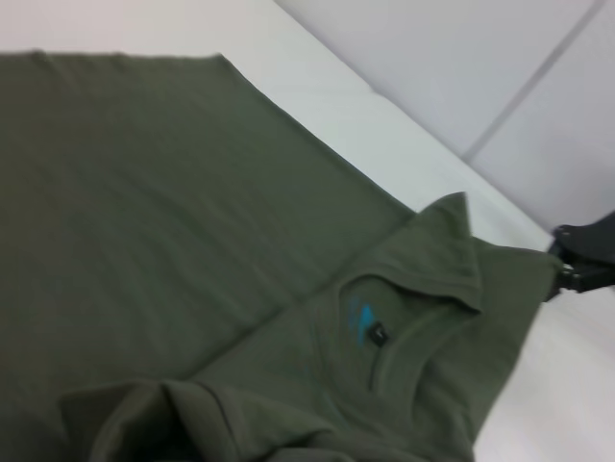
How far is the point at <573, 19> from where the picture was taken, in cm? 78.1
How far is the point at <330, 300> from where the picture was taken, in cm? 40.8
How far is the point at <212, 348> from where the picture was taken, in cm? 32.2
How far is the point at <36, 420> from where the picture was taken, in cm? 23.9
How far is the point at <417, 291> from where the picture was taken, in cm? 47.0
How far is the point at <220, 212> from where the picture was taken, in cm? 42.9
